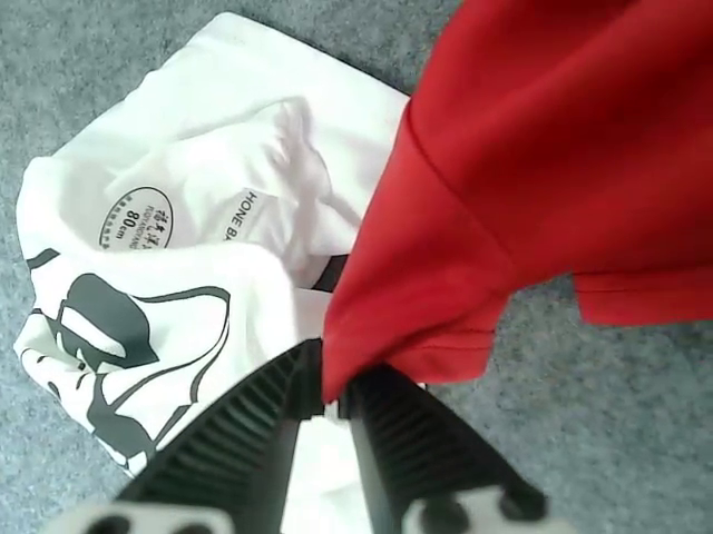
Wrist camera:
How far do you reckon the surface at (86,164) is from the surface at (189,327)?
70 millimetres
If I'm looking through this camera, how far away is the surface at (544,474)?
186 millimetres
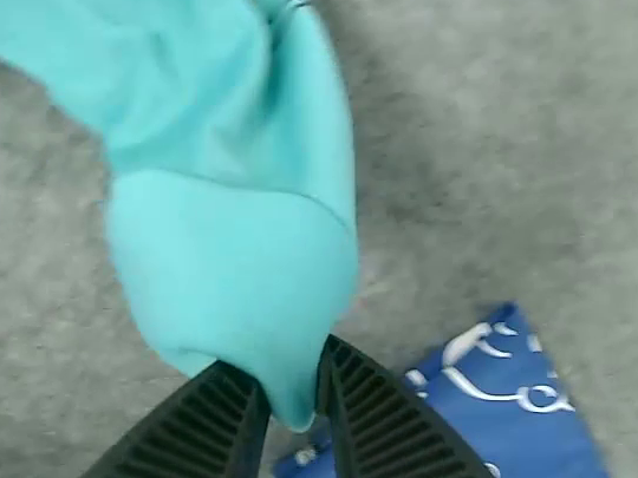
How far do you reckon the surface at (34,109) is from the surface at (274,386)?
183 millimetres
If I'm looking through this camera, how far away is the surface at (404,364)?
294 millimetres
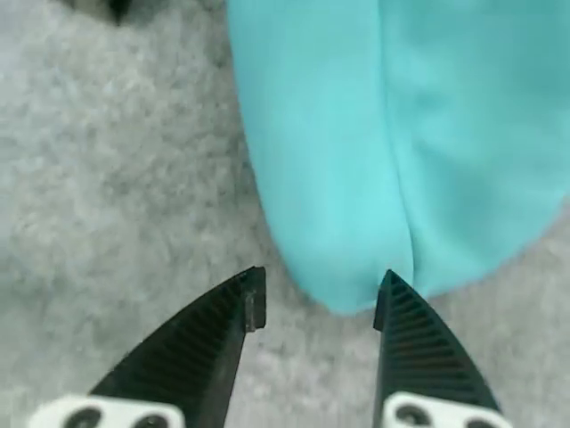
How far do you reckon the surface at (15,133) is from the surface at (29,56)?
25 millimetres
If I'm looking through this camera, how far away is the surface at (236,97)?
126 millimetres
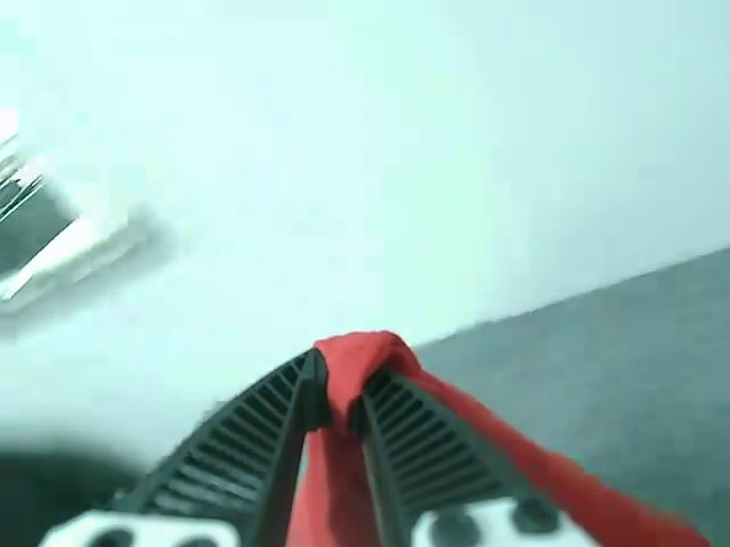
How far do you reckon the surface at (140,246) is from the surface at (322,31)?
309 millimetres
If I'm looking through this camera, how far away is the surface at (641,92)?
416 millimetres
